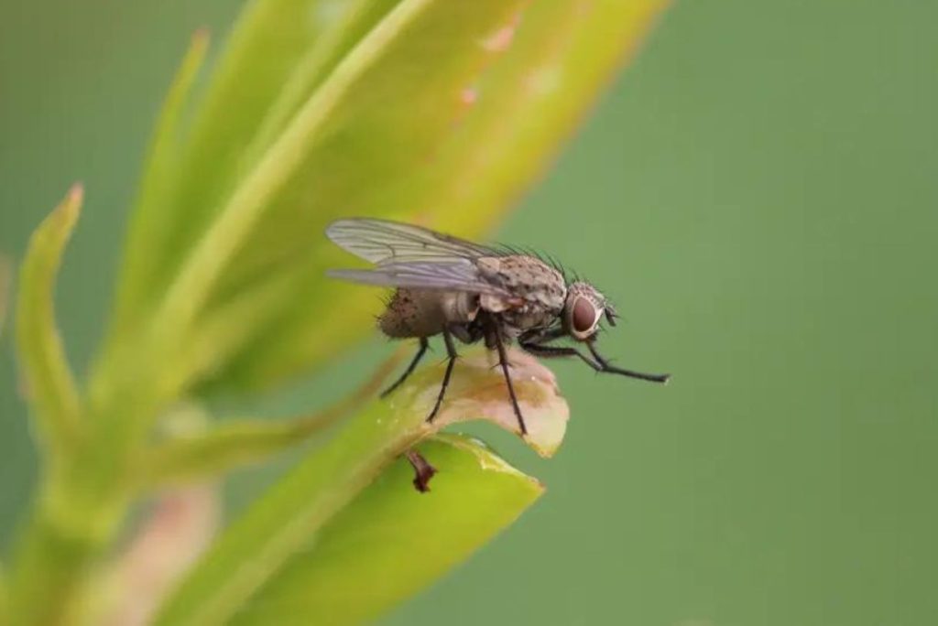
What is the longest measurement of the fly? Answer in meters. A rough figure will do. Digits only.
0.01
